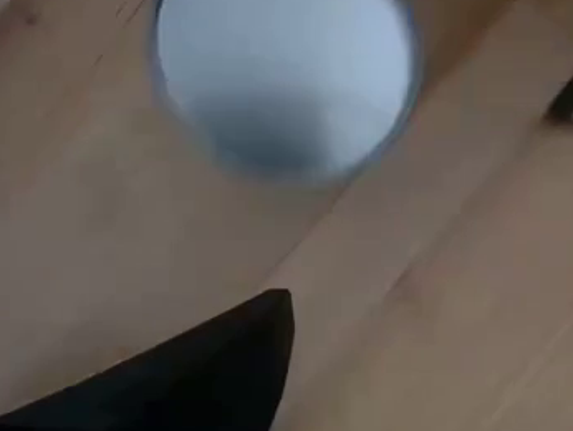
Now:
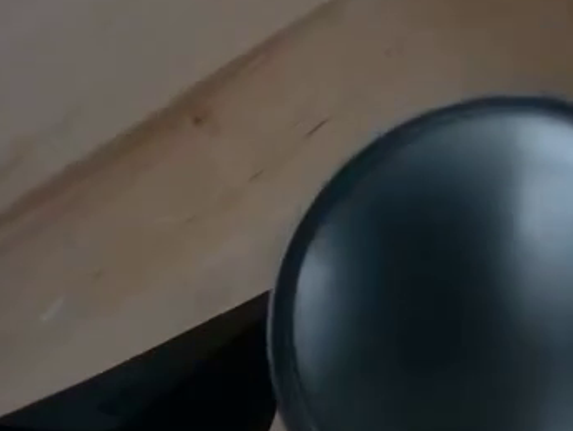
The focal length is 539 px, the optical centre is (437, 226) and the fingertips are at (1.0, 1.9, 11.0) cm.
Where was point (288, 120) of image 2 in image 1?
[110, 7]
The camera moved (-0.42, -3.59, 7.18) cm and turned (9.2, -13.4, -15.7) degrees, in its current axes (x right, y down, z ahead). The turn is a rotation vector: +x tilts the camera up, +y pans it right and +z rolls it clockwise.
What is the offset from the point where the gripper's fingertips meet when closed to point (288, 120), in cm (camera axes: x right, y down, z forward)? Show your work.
Same point in image 1: (110, 7)
Lens distortion: too large to triangulate
Depth ≈ 16.8 cm
Right of the camera = (x − centre x) × depth ÷ focal length = (288 − 437) × 16.8 ÷ 539 = -4.6 cm
Down from the camera = (y − centre y) × depth ÷ focal length = (120 − 226) × 16.8 ÷ 539 = -3.3 cm
From the fingertips = (right, down, depth) − fingertips = (-4.6, -3.3, 16.8) − (1.0, 1.9, 11.0) = (-5.6, -5.2, 5.8) cm
Between the fingers? no
